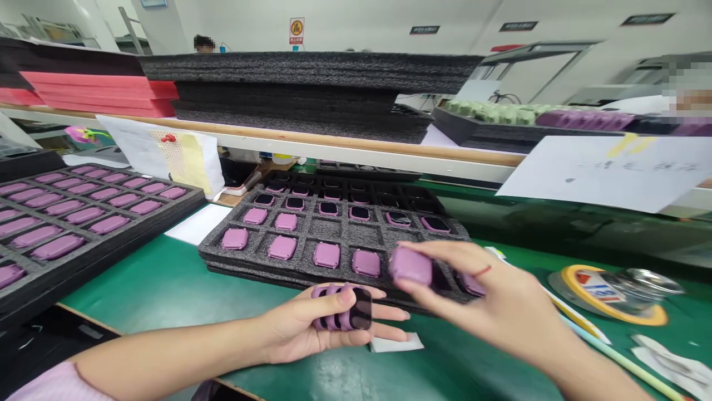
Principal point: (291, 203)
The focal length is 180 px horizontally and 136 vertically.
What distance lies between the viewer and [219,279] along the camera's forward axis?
296 mm

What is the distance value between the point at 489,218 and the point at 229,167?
1060 millimetres

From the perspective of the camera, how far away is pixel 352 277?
9.12 inches

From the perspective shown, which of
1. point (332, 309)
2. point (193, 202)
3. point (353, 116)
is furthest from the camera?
point (193, 202)

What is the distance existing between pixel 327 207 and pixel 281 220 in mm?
106

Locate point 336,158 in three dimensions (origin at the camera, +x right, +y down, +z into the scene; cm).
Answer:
(7.7, -10.1, 30.3)

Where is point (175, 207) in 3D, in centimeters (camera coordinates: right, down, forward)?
(-24.8, 1.4, 38.6)

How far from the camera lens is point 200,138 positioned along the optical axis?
0.34 metres

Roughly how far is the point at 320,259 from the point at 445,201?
0.86 m

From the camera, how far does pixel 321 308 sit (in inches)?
6.28

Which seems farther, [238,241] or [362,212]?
[362,212]

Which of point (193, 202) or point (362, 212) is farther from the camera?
point (193, 202)

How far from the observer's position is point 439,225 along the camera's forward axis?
34.2cm

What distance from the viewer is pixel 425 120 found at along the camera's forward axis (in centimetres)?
22.9

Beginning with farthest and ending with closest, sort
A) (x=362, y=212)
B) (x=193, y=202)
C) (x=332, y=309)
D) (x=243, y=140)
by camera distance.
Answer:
(x=193, y=202)
(x=362, y=212)
(x=243, y=140)
(x=332, y=309)

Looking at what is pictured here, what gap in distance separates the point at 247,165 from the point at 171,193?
212 mm

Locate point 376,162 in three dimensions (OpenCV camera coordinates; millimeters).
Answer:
(140, -87, 289)

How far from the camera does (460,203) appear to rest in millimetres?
767

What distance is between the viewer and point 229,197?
48.5 centimetres

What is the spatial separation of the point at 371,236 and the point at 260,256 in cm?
20.3

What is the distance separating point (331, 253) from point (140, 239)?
35.4 centimetres

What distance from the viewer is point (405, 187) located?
0.47 metres

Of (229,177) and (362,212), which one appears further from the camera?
(229,177)
